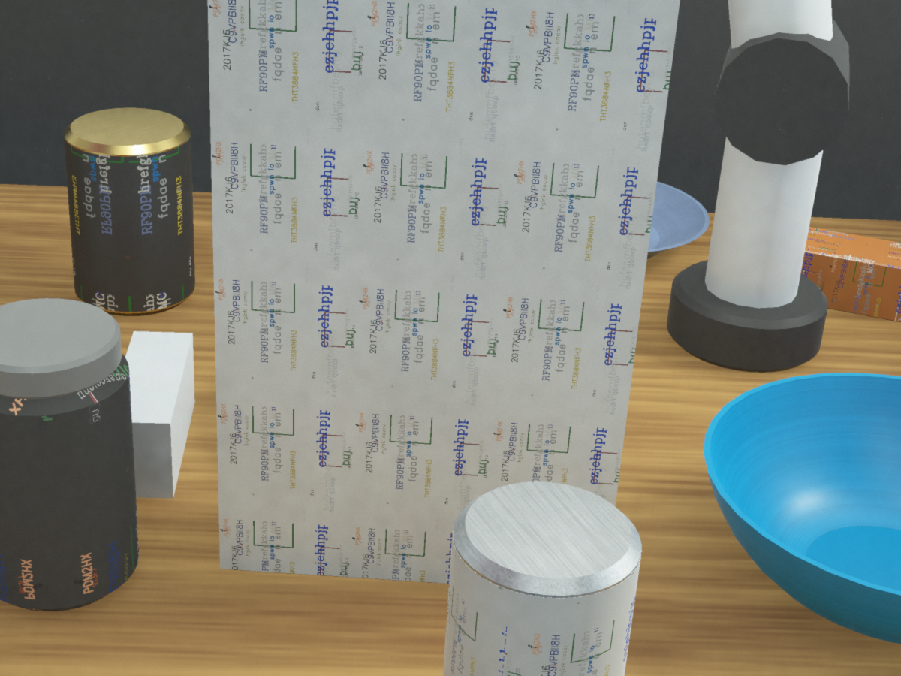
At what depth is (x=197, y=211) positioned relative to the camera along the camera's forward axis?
1050 mm

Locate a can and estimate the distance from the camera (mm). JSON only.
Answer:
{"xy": [131, 210], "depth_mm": 866}

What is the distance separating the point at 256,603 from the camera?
66.3 centimetres

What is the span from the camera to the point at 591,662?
19.92 inches

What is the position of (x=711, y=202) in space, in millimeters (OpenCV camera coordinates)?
(213, -111, 1209)

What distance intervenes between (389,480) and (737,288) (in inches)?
12.21

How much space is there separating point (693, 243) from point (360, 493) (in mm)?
461

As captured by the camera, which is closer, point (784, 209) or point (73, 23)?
point (784, 209)

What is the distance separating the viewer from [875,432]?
29.88 inches

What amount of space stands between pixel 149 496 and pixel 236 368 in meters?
0.131

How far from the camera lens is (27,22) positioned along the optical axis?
112.6cm

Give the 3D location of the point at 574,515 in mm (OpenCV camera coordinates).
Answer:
(44, 63, 522)

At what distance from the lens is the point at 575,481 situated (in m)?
0.654

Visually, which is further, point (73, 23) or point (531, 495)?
point (73, 23)

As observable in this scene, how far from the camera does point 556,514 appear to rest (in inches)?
20.56

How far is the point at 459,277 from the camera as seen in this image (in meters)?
0.610

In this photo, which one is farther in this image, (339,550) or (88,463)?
(339,550)
